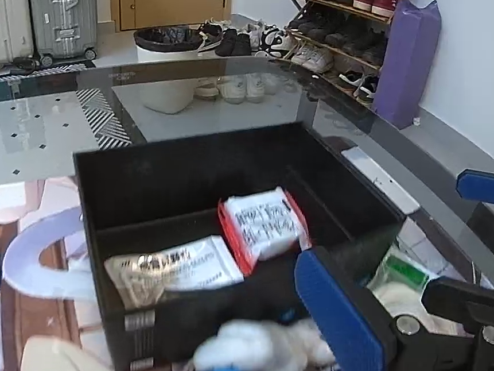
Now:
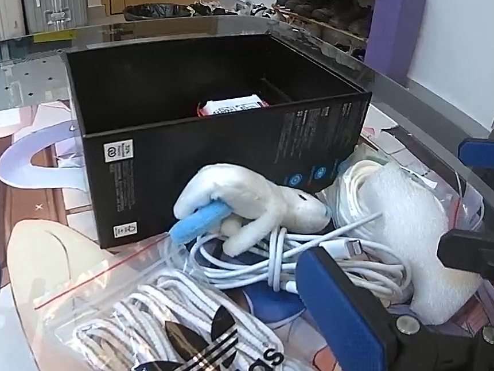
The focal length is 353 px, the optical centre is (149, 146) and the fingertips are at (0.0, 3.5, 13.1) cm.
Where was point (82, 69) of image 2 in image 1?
[94, 170]
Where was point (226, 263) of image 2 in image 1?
out of view
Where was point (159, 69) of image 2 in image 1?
[178, 164]
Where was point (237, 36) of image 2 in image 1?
[263, 127]
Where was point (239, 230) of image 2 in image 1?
out of view
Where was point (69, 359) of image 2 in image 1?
out of view
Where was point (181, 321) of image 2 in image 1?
out of view
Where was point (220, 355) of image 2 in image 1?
out of view
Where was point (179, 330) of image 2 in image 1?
out of view
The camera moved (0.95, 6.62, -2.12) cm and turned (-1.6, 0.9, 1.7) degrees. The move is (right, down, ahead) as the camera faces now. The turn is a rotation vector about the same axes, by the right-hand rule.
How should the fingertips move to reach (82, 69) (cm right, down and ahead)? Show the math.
Same point in image 1: (94, 170)
Lens distortion: small
Corrected for the turn = (94, 170) rotated by (1.6, -0.9, -1.7) degrees = (89, 162)
Shift in y = 162 - 69 = 93 px
Pixels from centre = 162 - 146 = 16 px
Depth = (focal length · move down - pixels from centre · move ahead) / shift = (353 · 6.62 - 16 · (-2.12)) / 93 = (2336.86 - (-33.92)) / 93 = 2370.78 / 93 = 25.5 cm
Right of the camera ≈ -5.0 cm
Down from the camera ≈ -5.7 cm
From the fingertips = (right, down, depth) - fingertips = (-5.0, -5.7, 25.5) - (0.0, 3.5, 13.1) = (-5.0, -9.2, 12.4) cm
Would closing now pinch that exact spot? no
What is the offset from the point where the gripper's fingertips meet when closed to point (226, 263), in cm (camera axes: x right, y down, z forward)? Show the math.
Same point in image 1: out of view, so can't triangulate
Depth by eye ≈ 16.8 cm
Right of the camera ≈ 3.8 cm
Down from the camera ≈ 5.8 cm
From the fingertips = (right, down, depth) - fingertips = (3.8, 5.8, 16.8) - (0.0, 3.5, 13.1) = (3.8, 2.3, 3.7) cm
Would closing now pinch that exact spot? no
